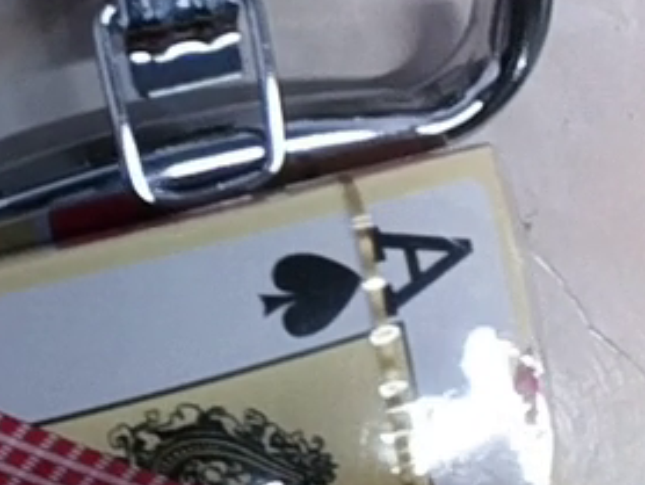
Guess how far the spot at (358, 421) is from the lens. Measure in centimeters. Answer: 9.4
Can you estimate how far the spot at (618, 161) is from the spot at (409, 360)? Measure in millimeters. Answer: 62
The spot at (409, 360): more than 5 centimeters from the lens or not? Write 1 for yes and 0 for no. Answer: 1
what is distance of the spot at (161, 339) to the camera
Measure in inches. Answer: 3.4
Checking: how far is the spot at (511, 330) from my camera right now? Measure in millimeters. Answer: 102
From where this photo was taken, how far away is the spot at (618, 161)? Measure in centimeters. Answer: 13.5
